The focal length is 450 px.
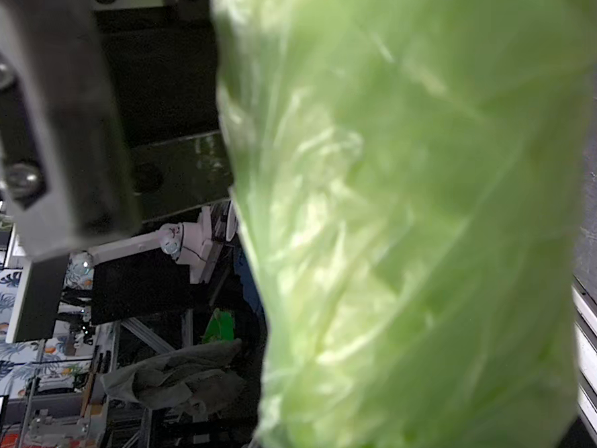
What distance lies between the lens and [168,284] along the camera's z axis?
1674 mm

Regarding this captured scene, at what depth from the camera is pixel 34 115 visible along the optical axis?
98 millimetres

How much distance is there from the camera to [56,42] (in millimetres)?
94

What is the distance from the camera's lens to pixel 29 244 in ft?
0.368
